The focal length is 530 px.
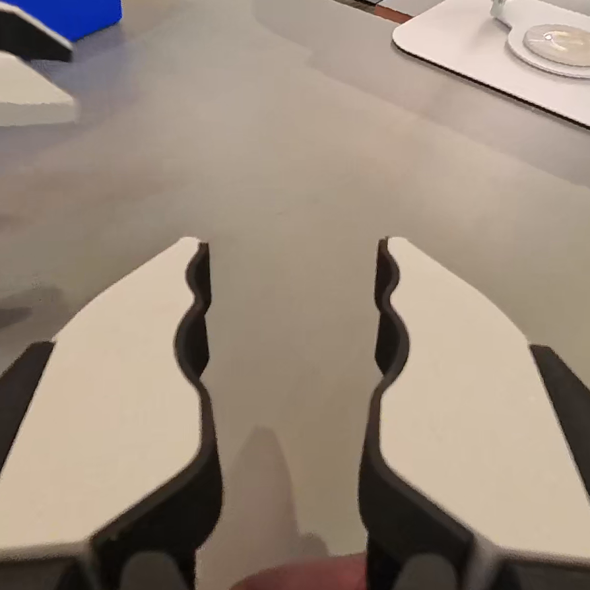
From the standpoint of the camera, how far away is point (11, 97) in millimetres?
149

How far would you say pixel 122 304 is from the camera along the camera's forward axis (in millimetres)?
101

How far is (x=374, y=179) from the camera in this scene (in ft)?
0.97

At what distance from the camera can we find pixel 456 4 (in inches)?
17.63

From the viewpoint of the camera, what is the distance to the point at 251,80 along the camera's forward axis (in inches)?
14.11

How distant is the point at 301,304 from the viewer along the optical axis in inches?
9.34

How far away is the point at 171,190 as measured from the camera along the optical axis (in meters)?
0.28

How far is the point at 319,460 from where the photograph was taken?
192mm
